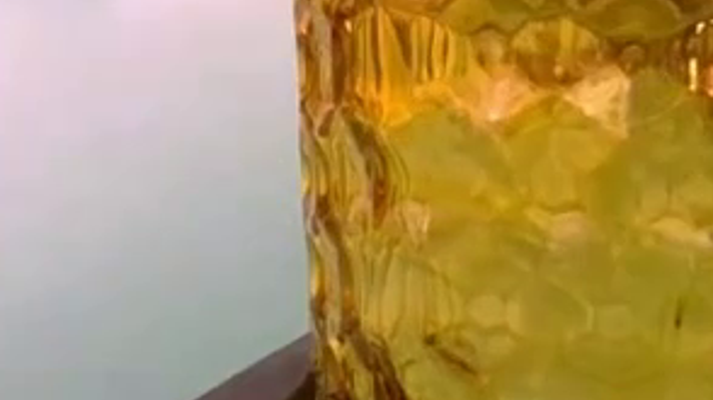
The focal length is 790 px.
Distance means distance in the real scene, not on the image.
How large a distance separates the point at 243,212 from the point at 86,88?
0.086m

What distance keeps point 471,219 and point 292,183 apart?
0.732 ft

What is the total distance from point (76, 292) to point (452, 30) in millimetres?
191

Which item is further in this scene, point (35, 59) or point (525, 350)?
point (35, 59)

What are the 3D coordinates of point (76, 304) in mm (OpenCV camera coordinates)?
(-73, 28, 228)

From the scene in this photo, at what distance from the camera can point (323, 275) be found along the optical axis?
0.078 metres

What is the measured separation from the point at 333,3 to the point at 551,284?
0.031 m

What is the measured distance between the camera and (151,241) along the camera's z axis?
25.1cm

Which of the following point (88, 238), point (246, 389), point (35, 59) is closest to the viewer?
point (246, 389)

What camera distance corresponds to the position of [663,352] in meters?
0.060

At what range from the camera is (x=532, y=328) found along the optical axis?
0.063 m

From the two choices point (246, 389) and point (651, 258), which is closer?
point (651, 258)

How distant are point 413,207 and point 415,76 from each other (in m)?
0.011

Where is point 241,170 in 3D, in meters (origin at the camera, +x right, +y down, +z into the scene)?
(-0.038, -0.010, 0.286)

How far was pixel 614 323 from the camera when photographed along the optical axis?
0.060 metres

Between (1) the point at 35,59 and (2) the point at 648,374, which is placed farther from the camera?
(1) the point at 35,59

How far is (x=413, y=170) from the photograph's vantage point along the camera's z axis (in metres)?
0.066

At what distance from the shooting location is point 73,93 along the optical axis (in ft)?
1.008

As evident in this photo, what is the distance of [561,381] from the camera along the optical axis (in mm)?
63

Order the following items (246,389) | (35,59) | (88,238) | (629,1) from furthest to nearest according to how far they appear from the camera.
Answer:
(35,59)
(88,238)
(246,389)
(629,1)

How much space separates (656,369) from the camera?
0.060 meters

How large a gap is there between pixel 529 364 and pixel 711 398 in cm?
1.5

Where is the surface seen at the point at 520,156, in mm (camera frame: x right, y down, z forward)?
(13, -3, 61)
